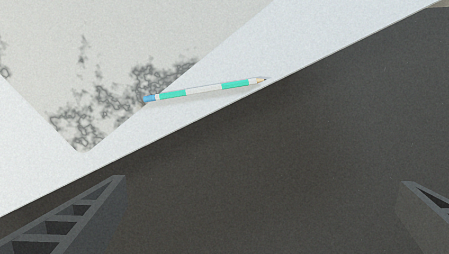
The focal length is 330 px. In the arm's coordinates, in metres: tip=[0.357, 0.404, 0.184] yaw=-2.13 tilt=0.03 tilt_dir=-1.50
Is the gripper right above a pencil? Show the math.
Pencil: pixel (202, 89)
Going straight down, the gripper lands at: (239, 76)
Error right in the image ~ -0.043 m
Error up in the image ~ -0.015 m
Image right, in the arm's axes = (cos(yaw), sin(yaw)) = (cos(-2.13), sin(-2.13)) = (-0.531, -0.848)
Image up, in the arm's axes = (-sin(yaw), cos(yaw)) = (0.848, -0.531)
Move = error right * image right + error up * image up = -0.043 * (-0.531, -0.848) + (-0.015) * (0.848, -0.531) = (0.010, 0.044) m
Goal = tip + move = (0.357, 0.404) + (0.010, 0.044) = (0.367, 0.448) m
Length of the move = sqrt(0.010**2 + 0.044**2) = 0.045 m
Lined up (within 0.02 m)? 0.045 >= 0.02, so no
